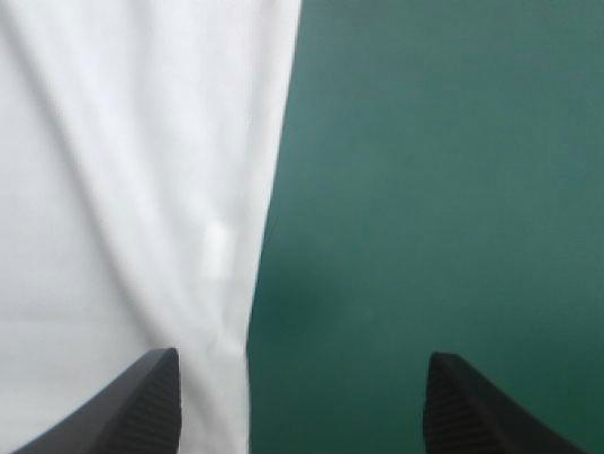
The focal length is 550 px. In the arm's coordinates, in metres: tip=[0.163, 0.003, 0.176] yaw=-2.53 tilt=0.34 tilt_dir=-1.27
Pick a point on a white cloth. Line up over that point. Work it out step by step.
White cloth: pixel (109, 128)
Where the gripper would land: (271, 312)
Offset right in the picture ≈ -0.063 m
Offset up in the picture ≈ 0.070 m
Picture right, in the arm's axes = (cos(yaw), sin(yaw)) = (cos(-2.53), sin(-2.53)) = (-0.819, -0.574)
Picture up, in the arm's axes = (-sin(yaw), cos(yaw)) = (0.574, -0.819)
Move = offset right × picture right + offset up × picture up = -0.063 × (-0.819, -0.574) + 0.070 × (0.574, -0.819) = (0.092, -0.021) m
Target = tip + move = (0.163, 0.003) + (0.092, -0.021) = (0.255, -0.018) m
Length of the move = √(0.092² + (-0.021)²) = 0.094 m
Already lined up (within 0.02 m)? 0.094 ≥ 0.02, so no
